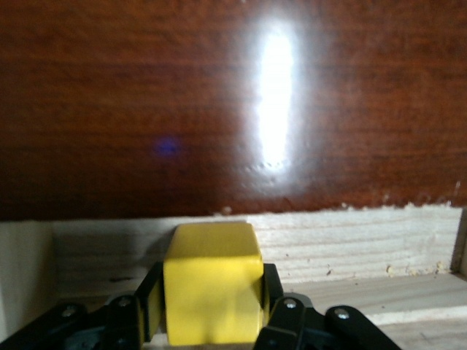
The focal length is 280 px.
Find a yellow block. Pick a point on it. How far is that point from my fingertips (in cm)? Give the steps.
Where the fingertips would meet: at (216, 278), depth ≈ 16.4 cm
Yellow block: at (213, 262), depth ≈ 13.8 cm
Ahead = object depth - fingertip depth = 13.8 - 16.4 = -2.6 cm
Right of the fingertips ≈ 0.0 cm
Down from the fingertips ≈ -1.7 cm
Straight-line distance = √(ahead² + right² + down²) = √((-2.6)² + 0.0² + (-1.7)²) = 3.1 cm
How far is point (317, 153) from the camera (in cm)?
9.5
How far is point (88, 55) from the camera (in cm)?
7.9
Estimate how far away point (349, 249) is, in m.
0.206
